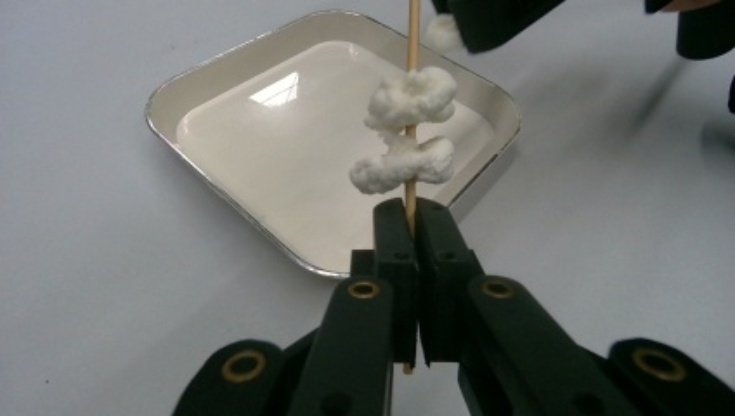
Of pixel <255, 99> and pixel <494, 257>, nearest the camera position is pixel <494, 257>.
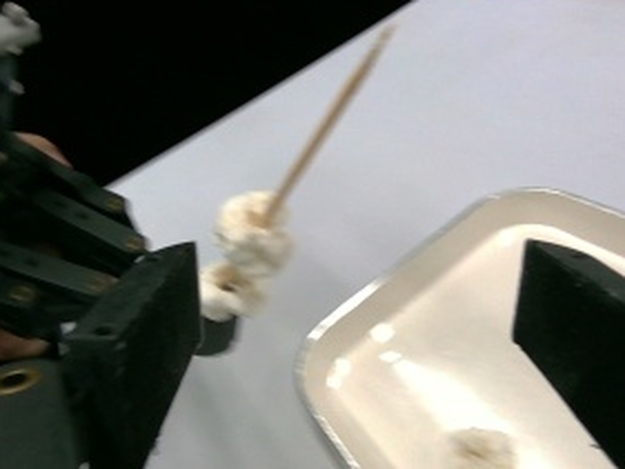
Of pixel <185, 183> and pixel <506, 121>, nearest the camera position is pixel <506, 121>.
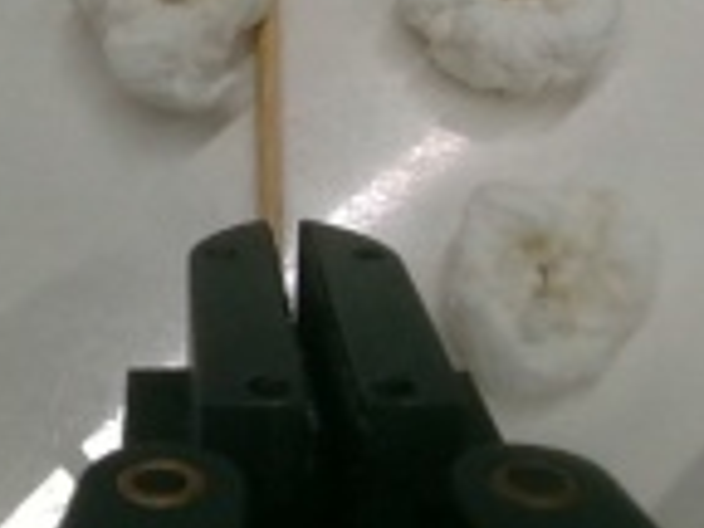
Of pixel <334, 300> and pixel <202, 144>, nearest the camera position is pixel <334, 300>.
